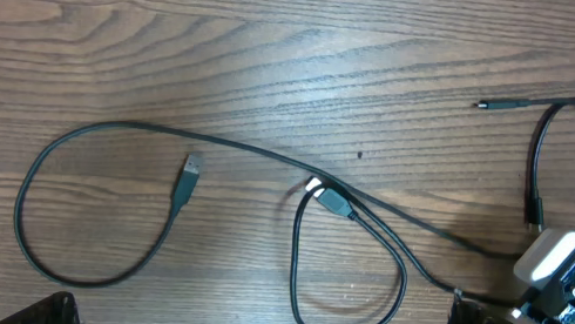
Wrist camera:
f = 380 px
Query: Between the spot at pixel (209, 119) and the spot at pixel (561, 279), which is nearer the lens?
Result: the spot at pixel (561, 279)
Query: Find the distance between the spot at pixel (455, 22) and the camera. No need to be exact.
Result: around 31 centimetres
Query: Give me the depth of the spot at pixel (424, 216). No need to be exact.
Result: around 32 centimetres
